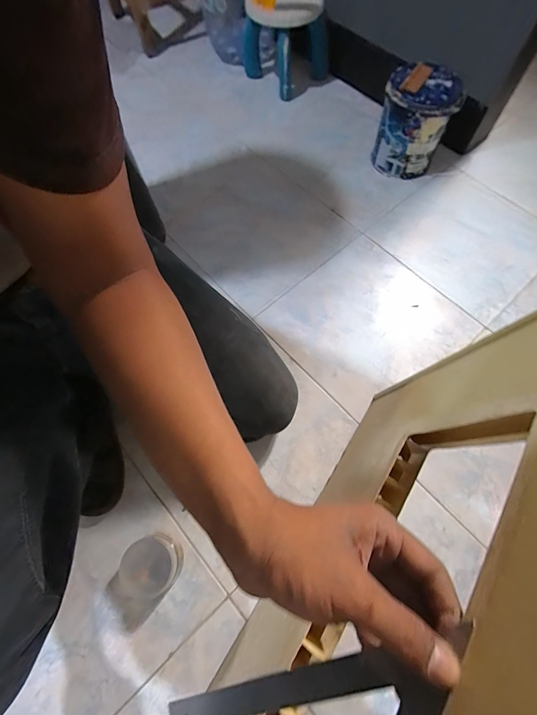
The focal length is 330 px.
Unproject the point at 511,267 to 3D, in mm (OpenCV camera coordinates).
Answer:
(638, -235, 835)

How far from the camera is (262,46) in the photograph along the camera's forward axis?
1.177 meters

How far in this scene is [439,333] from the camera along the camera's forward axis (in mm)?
761

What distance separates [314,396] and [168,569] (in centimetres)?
41.3

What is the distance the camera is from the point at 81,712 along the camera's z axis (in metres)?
0.522

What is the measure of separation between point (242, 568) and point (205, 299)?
0.404 metres

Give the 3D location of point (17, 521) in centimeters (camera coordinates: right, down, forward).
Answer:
(-21.5, 14.1, 28.4)

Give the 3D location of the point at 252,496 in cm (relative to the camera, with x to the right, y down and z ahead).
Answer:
(-1.0, 9.1, 21.1)

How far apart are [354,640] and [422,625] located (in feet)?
0.215

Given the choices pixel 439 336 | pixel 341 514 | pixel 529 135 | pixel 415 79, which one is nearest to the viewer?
pixel 341 514

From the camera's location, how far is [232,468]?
0.223 meters

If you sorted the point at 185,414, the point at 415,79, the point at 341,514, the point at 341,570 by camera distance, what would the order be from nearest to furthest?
the point at 341,570
the point at 341,514
the point at 185,414
the point at 415,79

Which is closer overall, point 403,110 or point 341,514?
point 341,514

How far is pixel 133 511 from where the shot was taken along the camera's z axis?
0.631 metres

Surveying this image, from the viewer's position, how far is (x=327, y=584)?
0.174 meters

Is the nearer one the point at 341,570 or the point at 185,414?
the point at 341,570

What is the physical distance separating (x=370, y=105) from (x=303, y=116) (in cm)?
23.3

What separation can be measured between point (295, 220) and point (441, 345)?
1.721 ft

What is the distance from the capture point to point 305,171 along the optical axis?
3.380 feet

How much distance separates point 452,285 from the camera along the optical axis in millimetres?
819

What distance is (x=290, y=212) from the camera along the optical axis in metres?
0.959

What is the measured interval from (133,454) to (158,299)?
19.05 inches

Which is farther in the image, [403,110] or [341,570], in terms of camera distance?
[403,110]
